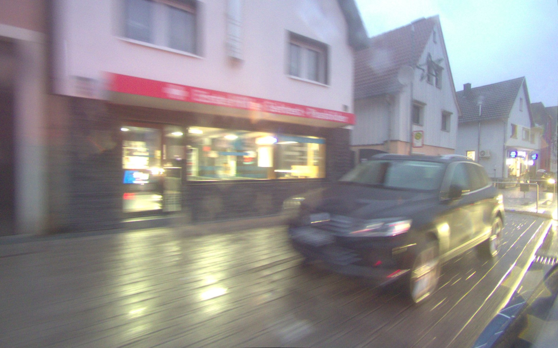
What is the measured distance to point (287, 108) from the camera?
7369 mm

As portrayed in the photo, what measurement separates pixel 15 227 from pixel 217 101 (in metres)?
4.42

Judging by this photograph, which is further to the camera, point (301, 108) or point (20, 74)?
point (301, 108)

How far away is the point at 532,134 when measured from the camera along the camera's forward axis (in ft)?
102

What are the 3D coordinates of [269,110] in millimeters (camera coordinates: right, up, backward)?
(-141, 1425, -7039)

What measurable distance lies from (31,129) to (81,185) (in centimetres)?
125

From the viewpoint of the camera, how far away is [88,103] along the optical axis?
577 cm

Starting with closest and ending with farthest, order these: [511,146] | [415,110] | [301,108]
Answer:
1. [301,108]
2. [415,110]
3. [511,146]

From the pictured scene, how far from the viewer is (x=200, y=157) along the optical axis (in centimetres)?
725

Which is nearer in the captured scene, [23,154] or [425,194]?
[425,194]

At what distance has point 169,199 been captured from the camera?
23.3 feet

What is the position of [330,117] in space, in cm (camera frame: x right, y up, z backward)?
(158, 146, -822)

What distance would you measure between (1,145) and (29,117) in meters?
0.70

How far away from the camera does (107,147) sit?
6.06 meters

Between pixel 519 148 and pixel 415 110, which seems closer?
pixel 415 110

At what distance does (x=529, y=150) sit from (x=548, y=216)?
89.6ft

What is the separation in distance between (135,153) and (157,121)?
0.87 meters

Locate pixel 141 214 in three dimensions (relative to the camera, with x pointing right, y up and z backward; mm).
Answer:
(-3120, -994, -6744)

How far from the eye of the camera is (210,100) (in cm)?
618

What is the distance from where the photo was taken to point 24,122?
534cm

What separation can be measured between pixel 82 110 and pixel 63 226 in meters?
2.21

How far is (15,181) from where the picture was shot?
5364 millimetres

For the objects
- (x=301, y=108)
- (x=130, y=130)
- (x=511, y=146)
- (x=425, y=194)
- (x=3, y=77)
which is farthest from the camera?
(x=511, y=146)
